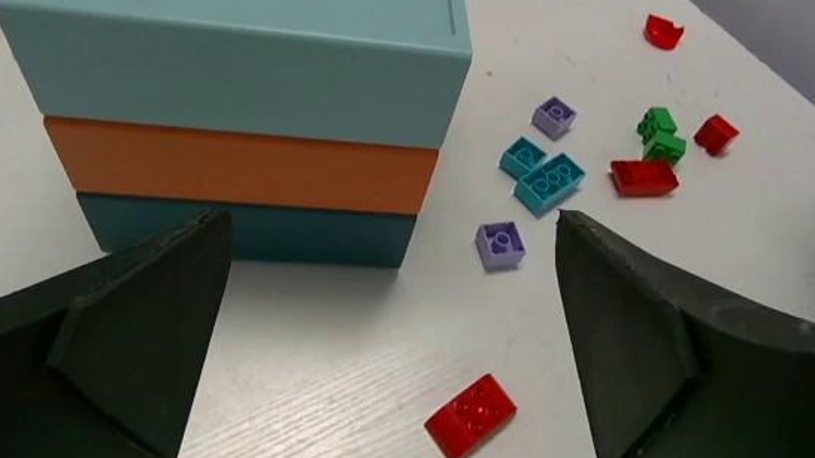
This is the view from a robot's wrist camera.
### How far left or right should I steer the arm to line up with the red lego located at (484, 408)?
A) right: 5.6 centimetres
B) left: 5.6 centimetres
A)

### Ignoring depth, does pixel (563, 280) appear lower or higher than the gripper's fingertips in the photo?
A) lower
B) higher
A)

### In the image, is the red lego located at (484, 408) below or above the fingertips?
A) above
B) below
B)

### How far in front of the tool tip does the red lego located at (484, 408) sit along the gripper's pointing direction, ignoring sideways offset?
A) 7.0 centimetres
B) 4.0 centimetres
B)

